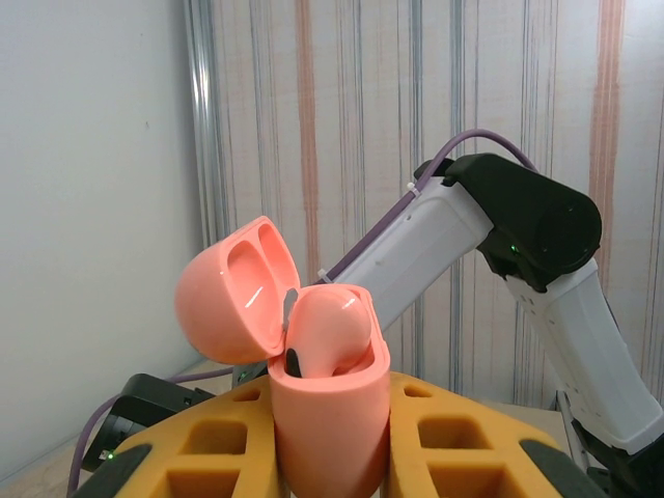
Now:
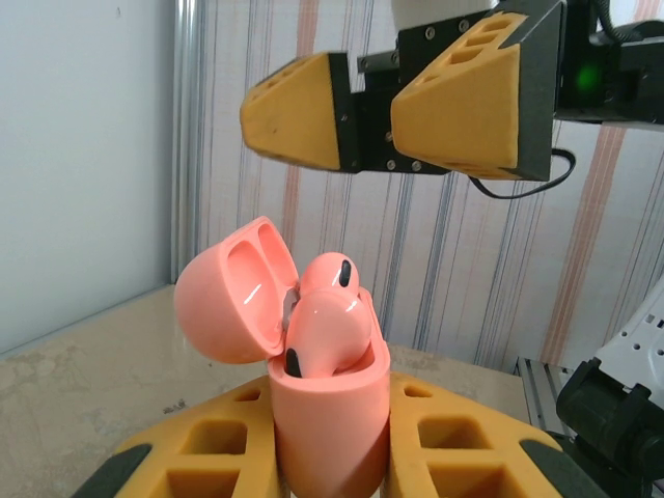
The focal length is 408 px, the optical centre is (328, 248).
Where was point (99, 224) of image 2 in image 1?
[144, 309]
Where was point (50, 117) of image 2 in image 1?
[97, 223]
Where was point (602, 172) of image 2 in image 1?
[601, 200]
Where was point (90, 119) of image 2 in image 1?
[130, 218]
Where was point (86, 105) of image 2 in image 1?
[125, 207]
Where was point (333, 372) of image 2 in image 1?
moved
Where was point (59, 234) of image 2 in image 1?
[111, 323]
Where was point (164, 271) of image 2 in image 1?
hidden
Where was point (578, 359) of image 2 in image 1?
[619, 386]
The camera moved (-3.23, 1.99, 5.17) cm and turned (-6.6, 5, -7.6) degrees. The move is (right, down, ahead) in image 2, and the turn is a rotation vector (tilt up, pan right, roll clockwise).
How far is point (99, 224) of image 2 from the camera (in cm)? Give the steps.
In image 1: (144, 309)
Lens distortion: small
Corrected for the turn = (144, 309) rotated by (6.6, -5, 7.6) degrees = (97, 235)
Parallax in y = 235 - 224 = 11 px
Pixels from centre = 235 - 248 = -13 px
Depth = (focal length · move down - pixels from centre · move ahead) / parallax = (408 · 1.99 - (-13) · 5.17) / 11 = (811.92 - (-67.21)) / 11 = 879.13 / 11 = 79.9 cm
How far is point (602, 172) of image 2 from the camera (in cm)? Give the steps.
In image 1: (601, 200)
Lens distortion: small
Corrected for the turn = (601, 200) rotated by (6.6, -5, 7.6) degrees = (563, 189)
Parallax in x = 563 - 602 = -39 px
Pixels from centre = 563 - 328 = 235 px
Depth = (focal length · move right - pixels from centre · move ahead) / parallax = (408 · (-3.23) - 235 · 5.17) / (-39) = (-1317.84 - 1214.95) / (-39) = -2532.79 / (-39) = 64.9 cm
